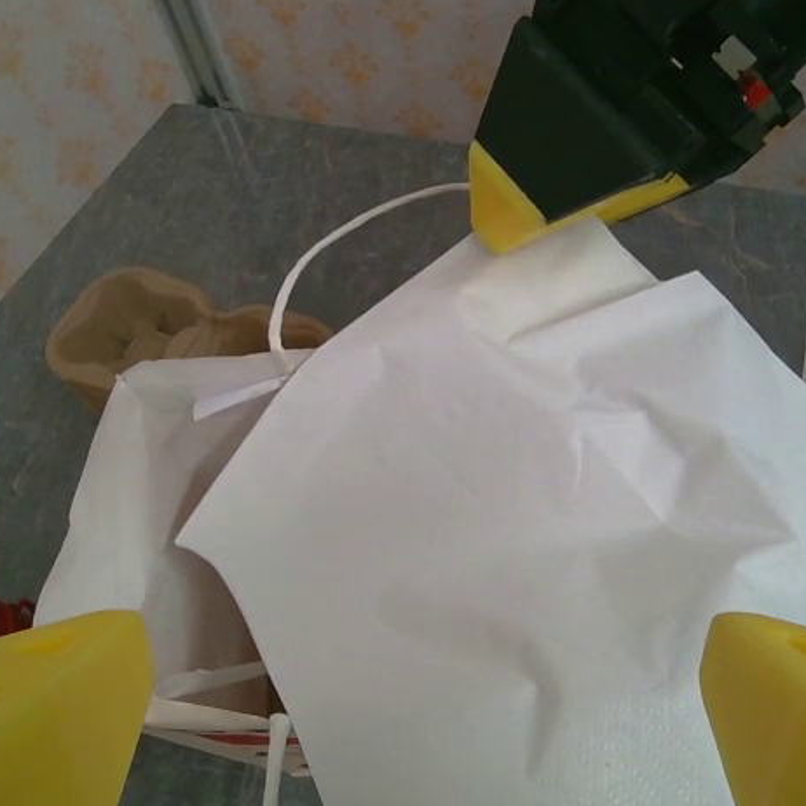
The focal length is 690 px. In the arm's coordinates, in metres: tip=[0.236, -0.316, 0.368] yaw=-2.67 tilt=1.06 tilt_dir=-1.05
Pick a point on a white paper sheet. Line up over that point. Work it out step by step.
White paper sheet: at (480, 534)
Spot straight below the gripper: (463, 751)
Error right in the image ≈ 0.008 m
Error up in the image ≈ 0.059 m
Image right, in the arm's axes = (cos(yaw), sin(yaw)) = (cos(-2.67), sin(-2.67)) = (-0.891, -0.454)
Image up, in the arm's axes = (-sin(yaw), cos(yaw)) = (0.454, -0.891)
Move = error right × image right + error up × image up = 0.008 × (-0.891, -0.454) + 0.059 × (0.454, -0.891) = (0.020, -0.056) m
Goal = tip + move = (0.236, -0.316) + (0.020, -0.056) = (0.256, -0.372) m
Distance to move = √(0.020² + (-0.056)²) = 0.059 m
Lined up to begin with (within 0.02 m)? 0.059 ≥ 0.02, so no
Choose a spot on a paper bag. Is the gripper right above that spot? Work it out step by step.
Paper bag: at (154, 457)
Spot straight below the gripper: (463, 751)
Error right in the image ≈ -0.113 m
Error up in the image ≈ 0.099 m
Image right, in the arm's axes = (cos(yaw), sin(yaw)) = (cos(-2.67), sin(-2.67)) = (-0.891, -0.454)
Image up, in the arm's axes = (-sin(yaw), cos(yaw)) = (0.454, -0.891)
Move = error right × image right + error up × image up = -0.113 × (-0.891, -0.454) + 0.099 × (0.454, -0.891) = (0.146, -0.037) m
Goal = tip + move = (0.236, -0.316) + (0.146, -0.037) = (0.382, -0.353) m
Distance to move = √(0.146² + (-0.037)²) = 0.151 m
Lined up (within 0.02 m)? 0.151 ≥ 0.02, so no
